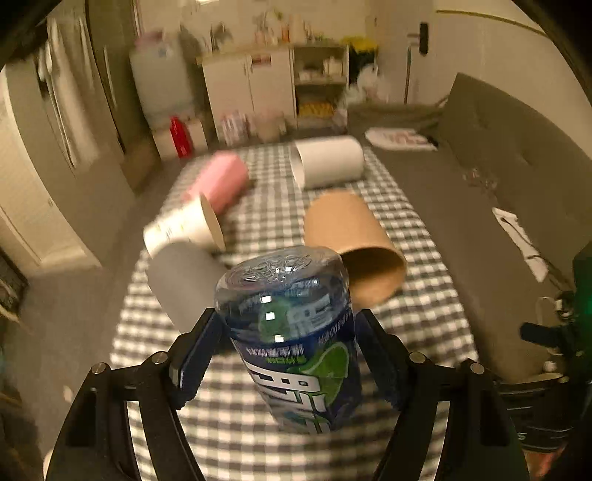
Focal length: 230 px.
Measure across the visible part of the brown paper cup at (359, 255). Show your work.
True size ≈ 11.6 cm
Opposite edges: (316, 198), (391, 297)
Apparent size = √((391 − 316)² + (297 − 198)²) = 124 px
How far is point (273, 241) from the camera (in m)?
0.271
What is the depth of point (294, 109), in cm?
163.4
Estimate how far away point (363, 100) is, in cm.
152.7
